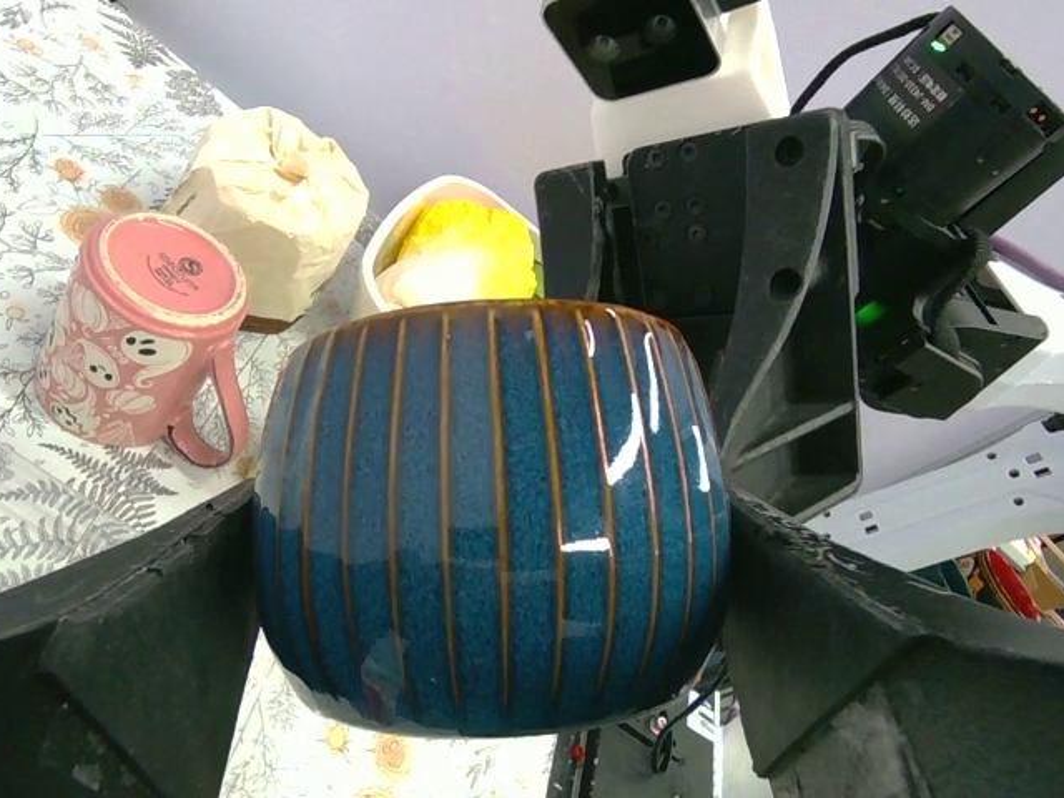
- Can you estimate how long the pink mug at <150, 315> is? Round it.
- 0.13 m.
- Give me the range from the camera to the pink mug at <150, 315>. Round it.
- 0.35 m.
